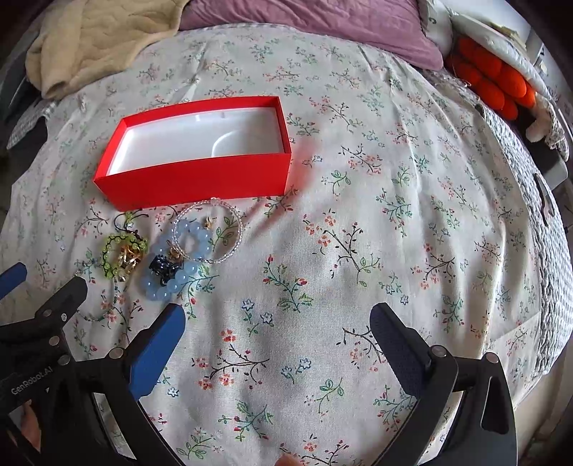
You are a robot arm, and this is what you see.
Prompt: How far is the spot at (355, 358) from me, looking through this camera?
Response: Approx. 6.1 inches

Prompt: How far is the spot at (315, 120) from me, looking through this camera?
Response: Approx. 10.2 inches

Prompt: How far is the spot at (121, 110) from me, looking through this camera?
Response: Approx. 9.9 inches

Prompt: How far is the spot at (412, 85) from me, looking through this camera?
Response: Approx. 11.7 inches

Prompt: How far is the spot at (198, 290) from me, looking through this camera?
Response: Approx. 6.9 inches

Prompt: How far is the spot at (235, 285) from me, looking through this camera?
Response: Approx. 7.1 inches

